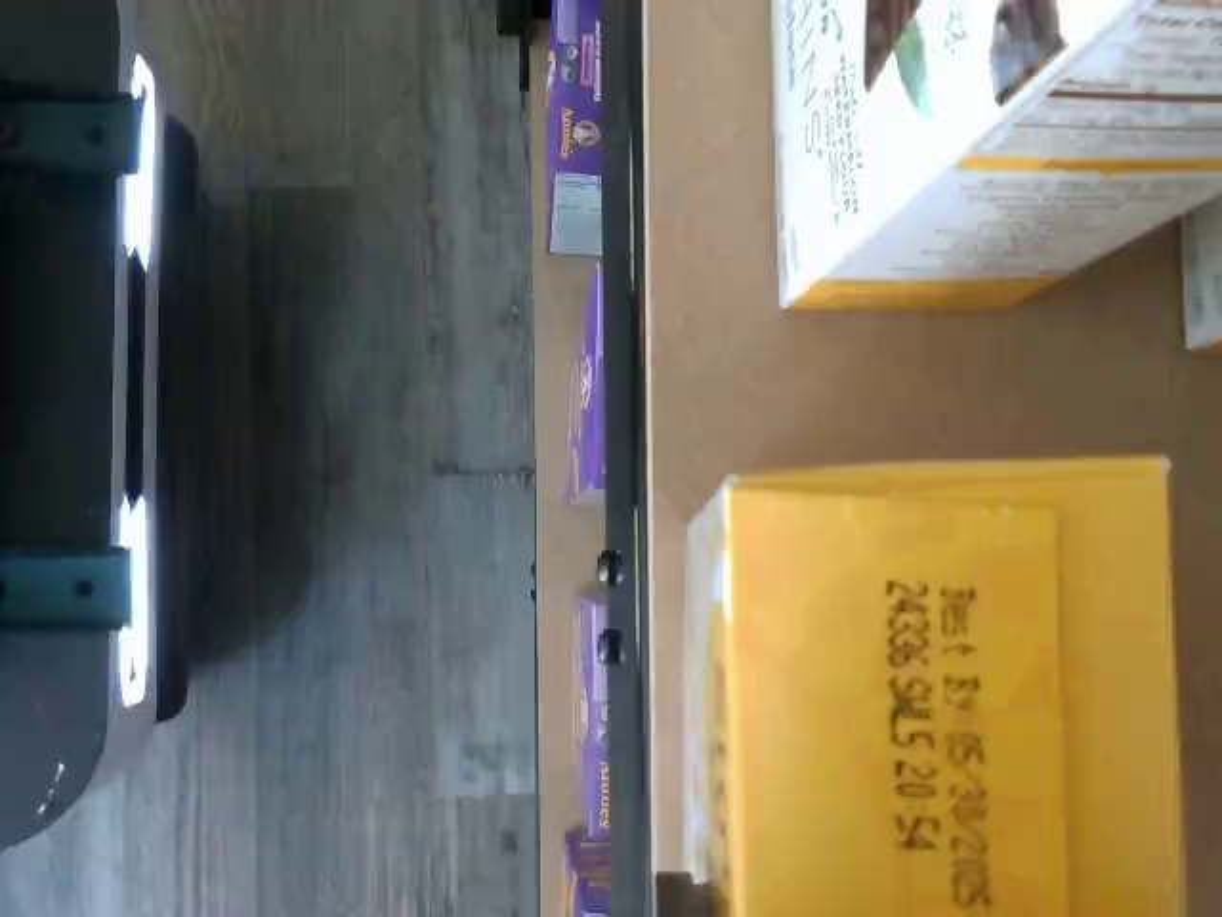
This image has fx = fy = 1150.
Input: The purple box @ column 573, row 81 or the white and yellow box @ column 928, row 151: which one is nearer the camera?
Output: The white and yellow box
